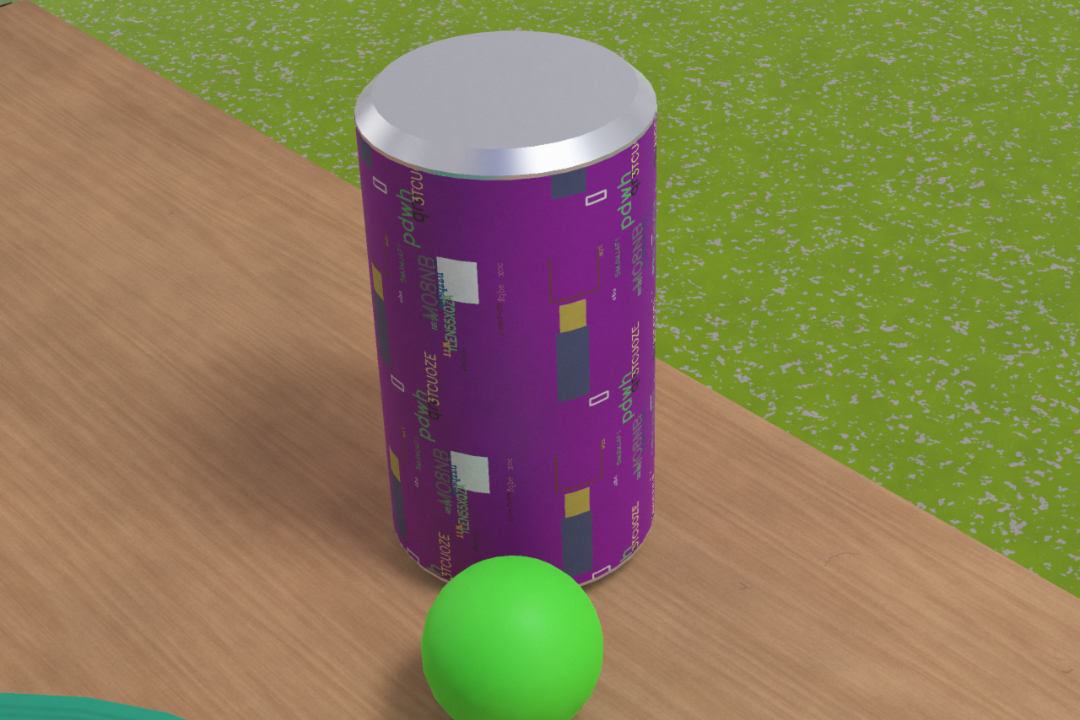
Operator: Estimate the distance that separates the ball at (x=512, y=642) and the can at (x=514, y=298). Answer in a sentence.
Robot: The estimated distance from the can at (x=514, y=298) to the ball at (x=512, y=642) is 7.2 centimeters.
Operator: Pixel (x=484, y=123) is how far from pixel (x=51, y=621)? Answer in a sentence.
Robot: Pixel (x=484, y=123) lies at a distance from pixel (x=51, y=621) of about 16.5 centimeters.
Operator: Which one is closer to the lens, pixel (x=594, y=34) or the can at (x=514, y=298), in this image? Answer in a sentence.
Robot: Of pixel (x=594, y=34) and the can at (x=514, y=298), the camera is closer to the can at (x=514, y=298).
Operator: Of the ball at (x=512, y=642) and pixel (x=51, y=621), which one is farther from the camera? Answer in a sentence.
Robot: Of pixel (x=51, y=621) and the ball at (x=512, y=642), the more remote from the camera is pixel (x=51, y=621).
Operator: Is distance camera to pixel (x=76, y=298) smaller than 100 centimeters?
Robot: yes
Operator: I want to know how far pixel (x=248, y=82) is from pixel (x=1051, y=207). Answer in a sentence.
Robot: A string stretched from pixel (x=248, y=82) to pixel (x=1051, y=207) would measure 110.9 centimeters.
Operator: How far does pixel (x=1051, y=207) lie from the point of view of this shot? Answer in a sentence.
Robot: The depth of pixel (x=1051, y=207) is 223.5 centimeters.
